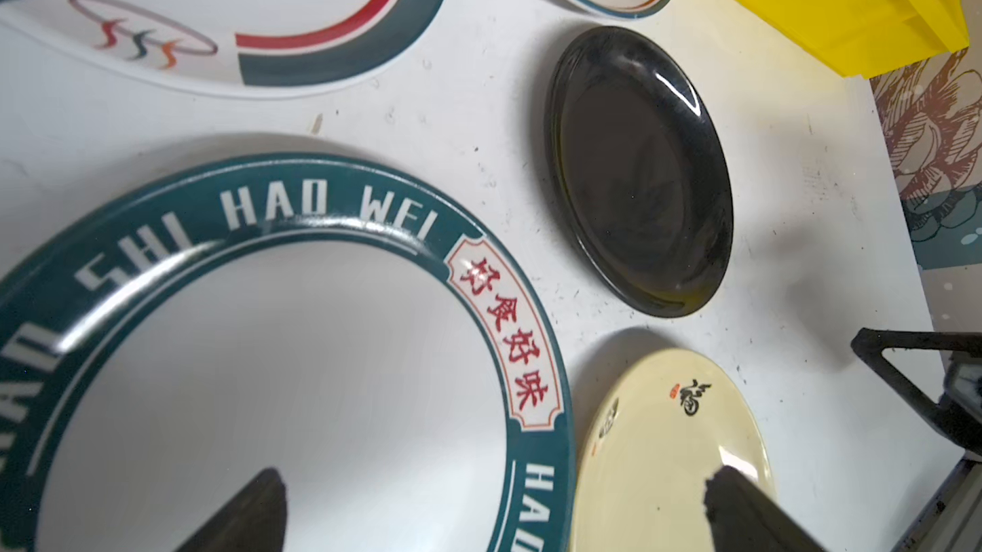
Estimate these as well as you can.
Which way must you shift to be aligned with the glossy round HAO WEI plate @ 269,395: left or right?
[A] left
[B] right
A

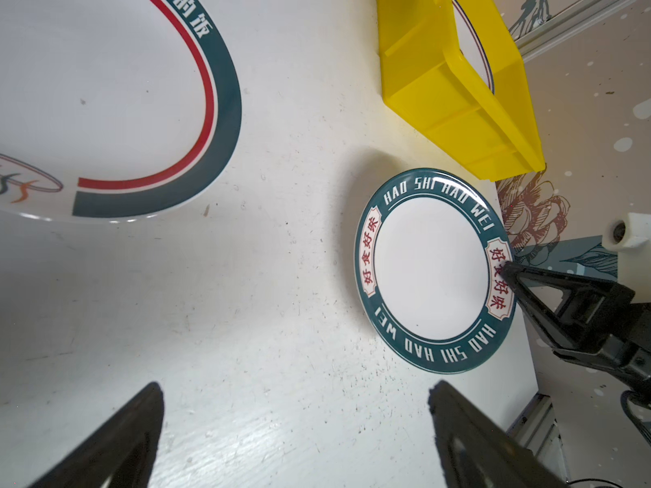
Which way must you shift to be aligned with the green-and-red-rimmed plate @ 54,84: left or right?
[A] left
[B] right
A

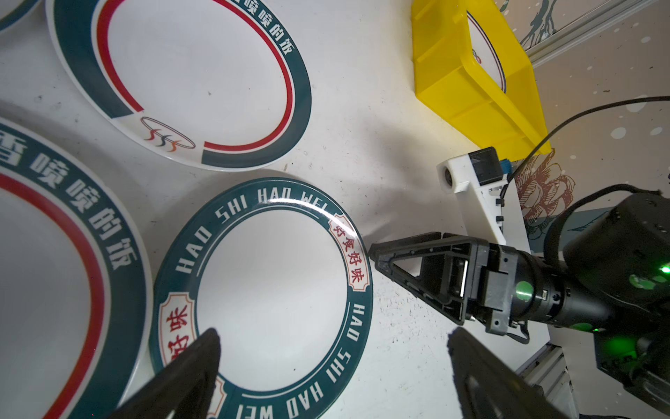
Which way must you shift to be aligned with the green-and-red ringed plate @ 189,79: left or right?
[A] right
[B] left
B

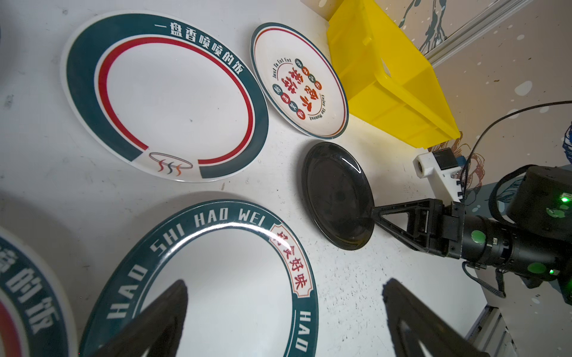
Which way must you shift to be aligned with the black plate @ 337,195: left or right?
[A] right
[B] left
A

